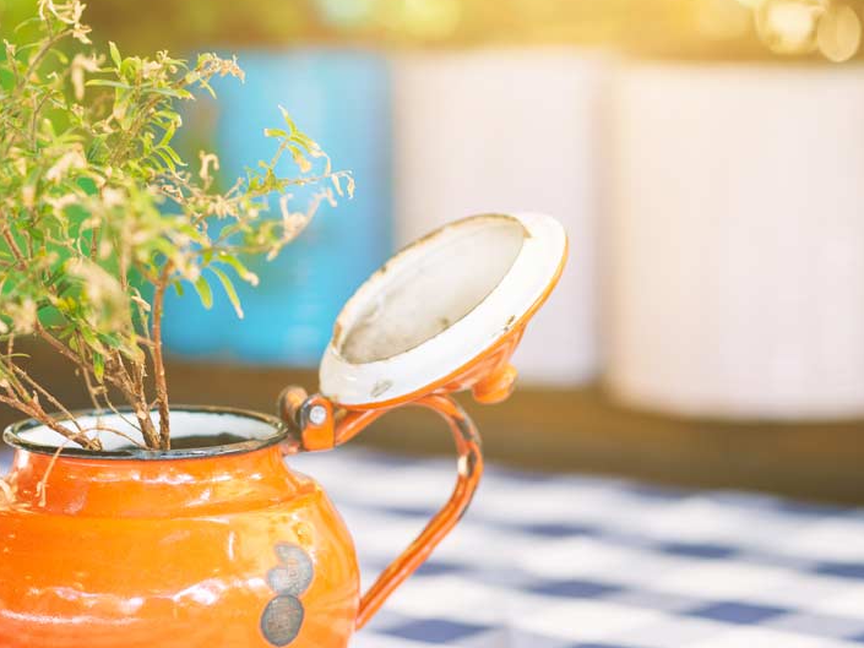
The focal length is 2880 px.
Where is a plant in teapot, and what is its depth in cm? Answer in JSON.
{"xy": [137, 484], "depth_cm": 91.7}
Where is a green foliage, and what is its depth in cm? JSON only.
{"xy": [66, 227], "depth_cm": 88.0}
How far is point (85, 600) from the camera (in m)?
0.904
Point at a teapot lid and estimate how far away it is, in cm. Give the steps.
Position in the image: (443, 314)
Opposite edges: (325, 396), (560, 228)
Size in pixels = sqrt((560 - 325)**2 + (396 - 228)**2) = 289 px
Actual size ~ 9.5 cm
Depth = focal length * actual size / size in pixels = 2880 * 9.5 / 289 = 94.7 cm
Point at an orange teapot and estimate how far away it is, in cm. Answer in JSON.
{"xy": [196, 537], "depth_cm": 91.0}
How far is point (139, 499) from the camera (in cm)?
91.6
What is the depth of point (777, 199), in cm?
136.7
